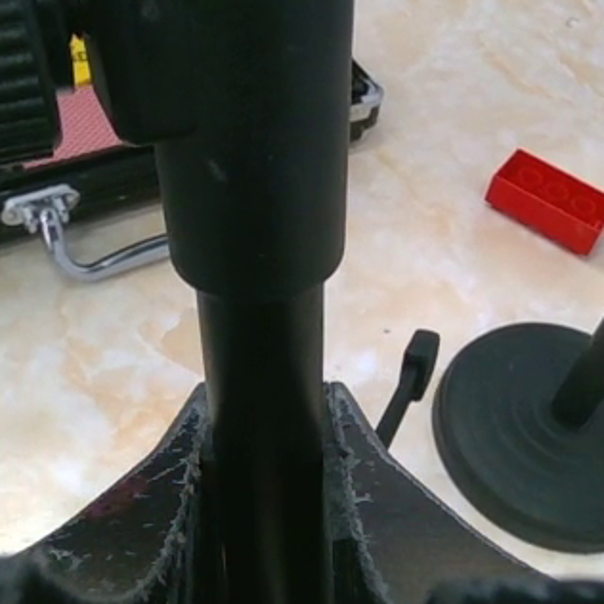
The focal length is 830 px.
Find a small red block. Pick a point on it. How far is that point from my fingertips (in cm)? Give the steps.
Where the fingertips would meet: at (280, 404), depth ≈ 14.9 cm
Small red block: at (549, 199), depth ≈ 44.5 cm
Ahead = object depth - fingertip depth = 44.5 - 14.9 = 29.6 cm
Right of the fingertips ≈ 13.7 cm
Down from the fingertips ≈ -6.9 cm
Straight-line distance = sqrt(ahead^2 + right^2 + down^2) = sqrt(29.6^2 + 13.7^2 + (-6.9)^2) = 33.3 cm
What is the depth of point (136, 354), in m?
0.374
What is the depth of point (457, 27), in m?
0.578
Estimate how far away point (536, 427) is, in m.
0.352
